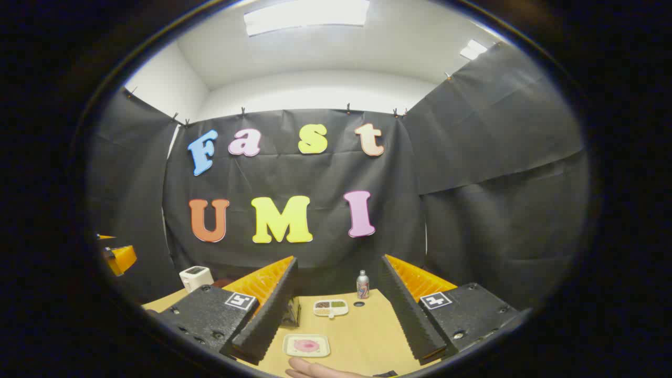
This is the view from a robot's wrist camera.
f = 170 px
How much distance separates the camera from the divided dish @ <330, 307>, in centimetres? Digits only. 60.8
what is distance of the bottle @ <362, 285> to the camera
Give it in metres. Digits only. 0.701
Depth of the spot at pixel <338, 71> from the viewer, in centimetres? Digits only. 147.3
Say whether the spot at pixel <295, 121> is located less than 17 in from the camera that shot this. no
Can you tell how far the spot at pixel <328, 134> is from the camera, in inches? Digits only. 40.8
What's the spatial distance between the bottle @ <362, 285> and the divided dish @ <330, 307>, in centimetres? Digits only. 20.2
